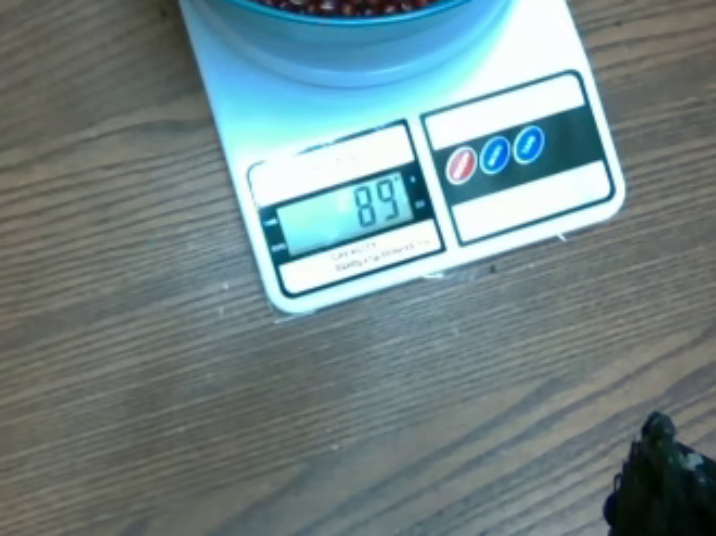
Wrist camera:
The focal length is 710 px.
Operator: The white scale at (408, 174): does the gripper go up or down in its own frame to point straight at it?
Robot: down
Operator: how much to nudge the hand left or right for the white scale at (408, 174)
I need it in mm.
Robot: 44mm to the right
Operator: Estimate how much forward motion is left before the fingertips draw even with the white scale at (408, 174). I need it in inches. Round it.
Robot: 8in
